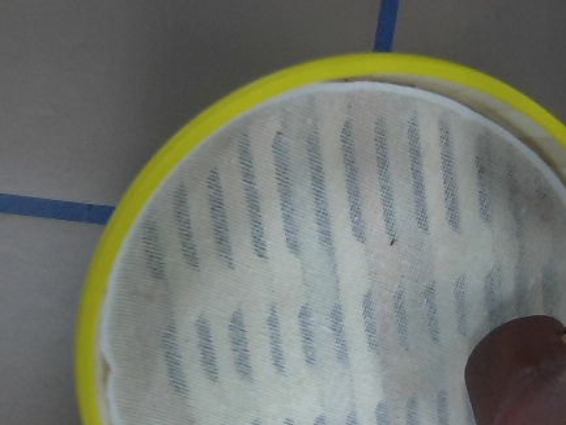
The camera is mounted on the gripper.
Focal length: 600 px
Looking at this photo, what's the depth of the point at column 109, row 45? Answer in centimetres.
31.9 cm or so.
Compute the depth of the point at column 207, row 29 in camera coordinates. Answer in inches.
Estimated at 12.6 in.
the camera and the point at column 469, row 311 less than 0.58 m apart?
yes
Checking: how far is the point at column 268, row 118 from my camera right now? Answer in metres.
0.239 m or so.
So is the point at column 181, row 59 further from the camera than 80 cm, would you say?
no
